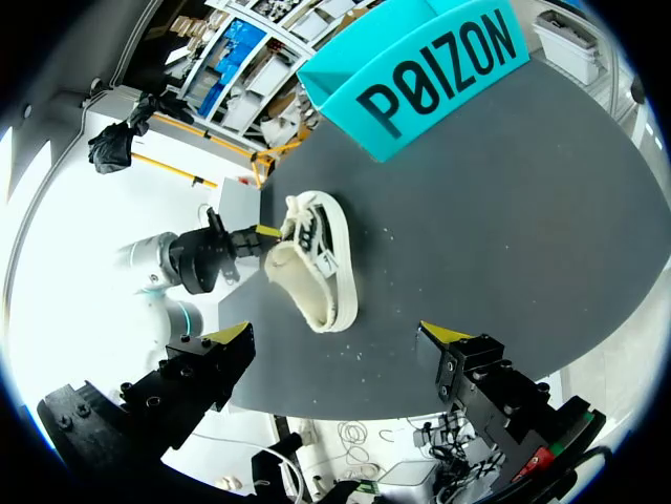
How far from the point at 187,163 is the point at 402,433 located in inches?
105.66

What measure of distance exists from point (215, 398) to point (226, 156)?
2.49m

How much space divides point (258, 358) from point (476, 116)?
0.68 metres

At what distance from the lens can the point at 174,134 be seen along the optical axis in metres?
1.57

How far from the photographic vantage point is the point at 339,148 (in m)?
0.46

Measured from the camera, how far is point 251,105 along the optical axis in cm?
174.3

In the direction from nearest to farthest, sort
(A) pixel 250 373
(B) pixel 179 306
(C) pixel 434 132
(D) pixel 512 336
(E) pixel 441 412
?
(D) pixel 512 336
(E) pixel 441 412
(C) pixel 434 132
(B) pixel 179 306
(A) pixel 250 373

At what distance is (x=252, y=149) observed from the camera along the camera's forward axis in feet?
7.49

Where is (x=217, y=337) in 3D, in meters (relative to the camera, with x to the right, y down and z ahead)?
(-0.056, 0.041, 0.087)

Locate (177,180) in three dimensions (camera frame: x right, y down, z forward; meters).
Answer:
(-1.463, -0.635, 1.570)

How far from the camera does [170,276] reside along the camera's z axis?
0.937 feet

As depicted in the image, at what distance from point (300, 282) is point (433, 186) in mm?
243

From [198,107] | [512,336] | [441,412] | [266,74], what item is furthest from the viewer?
[198,107]

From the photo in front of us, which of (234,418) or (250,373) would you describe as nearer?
(250,373)

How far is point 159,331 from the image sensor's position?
0.28m

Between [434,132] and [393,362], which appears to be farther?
[434,132]

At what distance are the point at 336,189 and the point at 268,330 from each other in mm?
349

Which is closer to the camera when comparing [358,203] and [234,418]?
[358,203]

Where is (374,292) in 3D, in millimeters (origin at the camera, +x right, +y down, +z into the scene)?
(53, 62, 313)

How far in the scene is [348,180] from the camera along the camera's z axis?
0.41 metres

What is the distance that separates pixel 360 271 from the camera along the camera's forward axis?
0.34 metres

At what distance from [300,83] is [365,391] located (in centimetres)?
259.9

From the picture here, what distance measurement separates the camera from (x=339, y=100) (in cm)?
24.5
